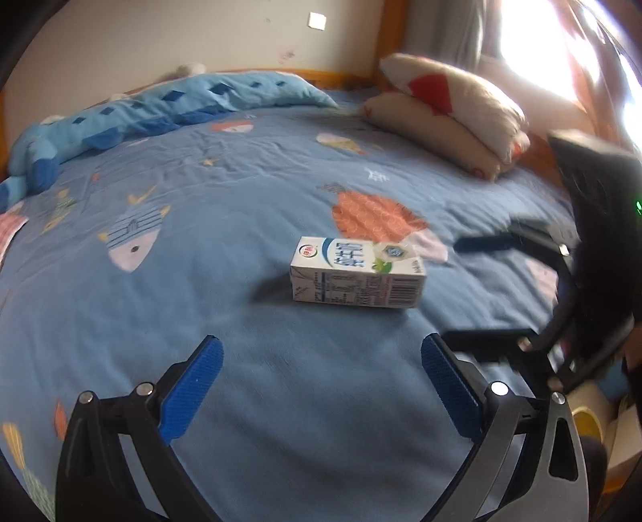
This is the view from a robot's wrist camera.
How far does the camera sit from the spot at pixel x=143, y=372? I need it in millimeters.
143 millimeters
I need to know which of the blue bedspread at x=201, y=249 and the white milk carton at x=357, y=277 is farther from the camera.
the blue bedspread
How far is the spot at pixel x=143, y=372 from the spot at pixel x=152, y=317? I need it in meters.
0.054 meters
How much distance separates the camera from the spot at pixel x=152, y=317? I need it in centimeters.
17.9 centimeters
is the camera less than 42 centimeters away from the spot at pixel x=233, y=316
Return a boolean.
true
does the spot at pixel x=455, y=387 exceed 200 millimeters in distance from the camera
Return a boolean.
false
